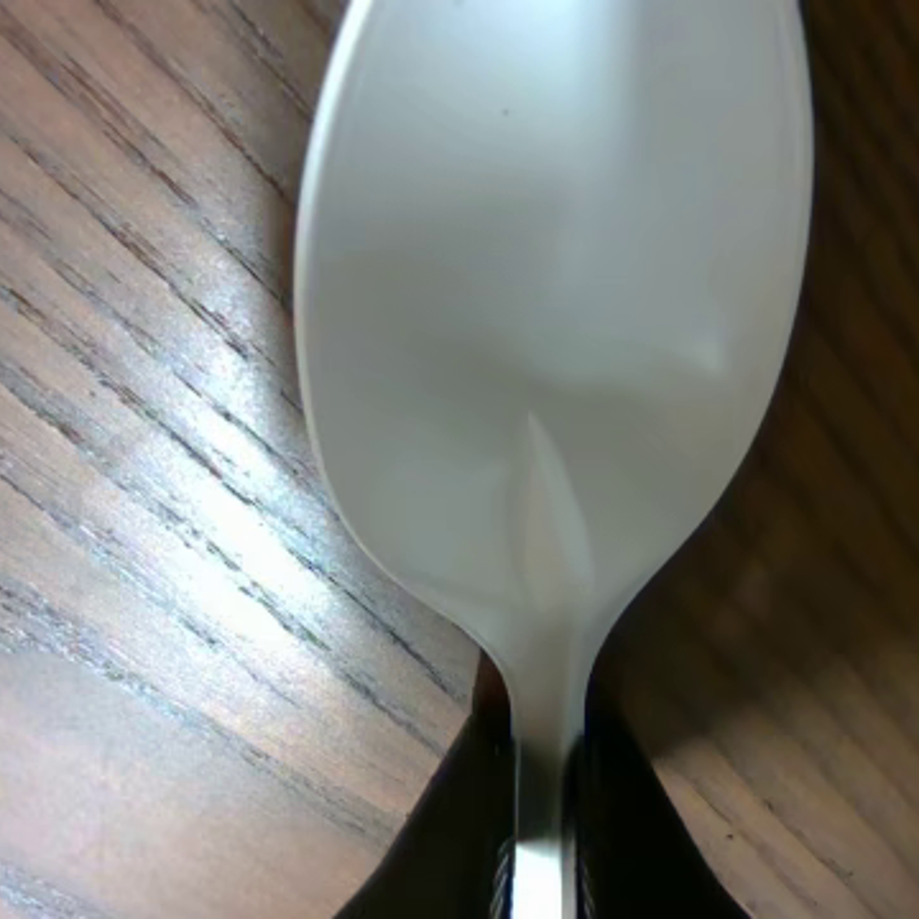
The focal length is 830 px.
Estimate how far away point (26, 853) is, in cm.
10.6
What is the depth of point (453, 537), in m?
0.08
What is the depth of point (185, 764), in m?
0.10
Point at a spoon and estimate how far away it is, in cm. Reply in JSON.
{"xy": [560, 177], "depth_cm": 6.3}
